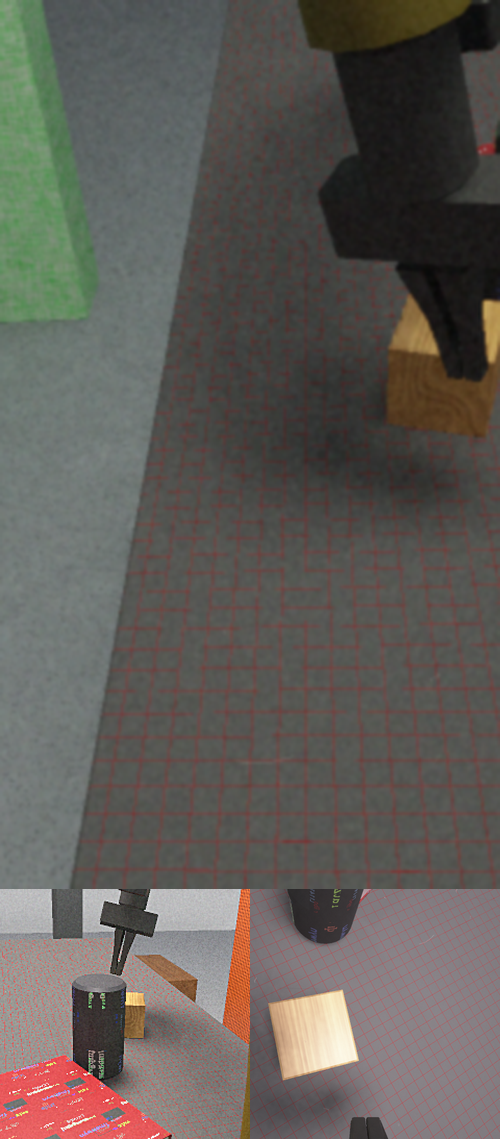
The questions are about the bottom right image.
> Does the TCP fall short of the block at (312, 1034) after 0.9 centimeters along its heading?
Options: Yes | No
Yes
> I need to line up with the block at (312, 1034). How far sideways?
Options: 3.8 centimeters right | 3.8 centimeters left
3.8 centimeters left
